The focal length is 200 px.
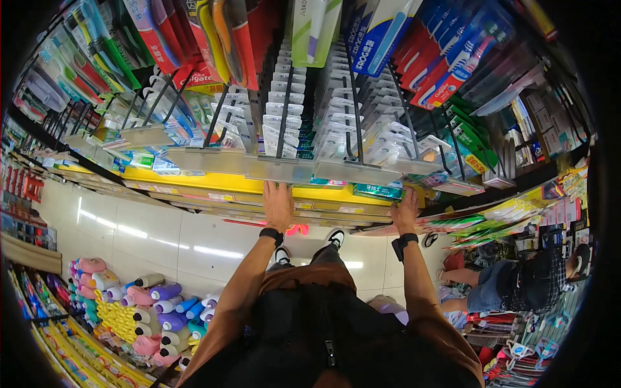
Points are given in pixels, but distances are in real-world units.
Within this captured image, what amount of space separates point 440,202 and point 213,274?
1383 mm

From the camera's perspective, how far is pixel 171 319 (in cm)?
86.3

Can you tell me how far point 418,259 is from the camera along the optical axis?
410 mm

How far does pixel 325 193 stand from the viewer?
0.59 m

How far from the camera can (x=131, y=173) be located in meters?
0.54

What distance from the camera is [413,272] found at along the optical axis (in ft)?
1.29

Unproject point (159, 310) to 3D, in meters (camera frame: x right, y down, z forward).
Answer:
(-0.845, 0.723, 0.814)

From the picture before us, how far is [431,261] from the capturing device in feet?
4.30

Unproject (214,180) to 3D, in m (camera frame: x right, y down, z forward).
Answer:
(-0.261, -0.031, 0.575)

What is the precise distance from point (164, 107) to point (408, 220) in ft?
2.21

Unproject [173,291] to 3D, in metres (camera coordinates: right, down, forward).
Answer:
(-0.845, 0.675, 1.008)

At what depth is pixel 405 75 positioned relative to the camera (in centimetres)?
22.2

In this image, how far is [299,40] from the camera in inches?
6.70

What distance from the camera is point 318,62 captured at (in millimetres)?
203
